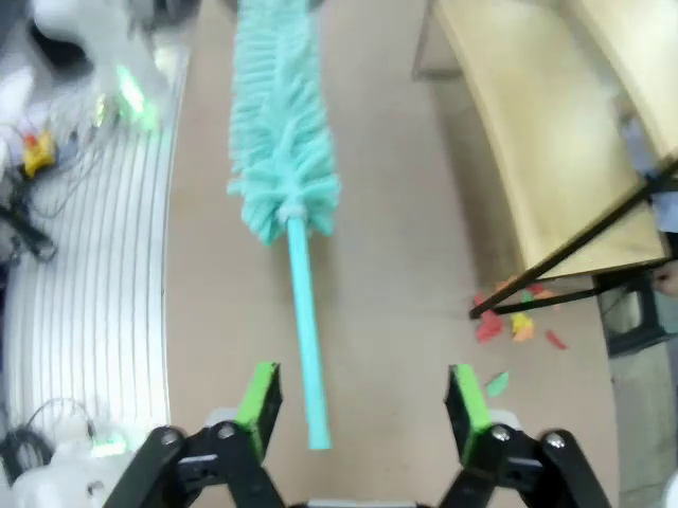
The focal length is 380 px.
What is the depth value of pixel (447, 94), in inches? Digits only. 22.4
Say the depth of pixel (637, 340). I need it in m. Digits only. 0.995
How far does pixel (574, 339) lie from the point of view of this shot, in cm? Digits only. 44.9
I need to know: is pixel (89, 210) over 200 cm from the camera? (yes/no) no
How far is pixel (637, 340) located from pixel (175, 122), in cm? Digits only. 150.4
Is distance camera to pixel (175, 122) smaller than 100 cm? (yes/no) yes
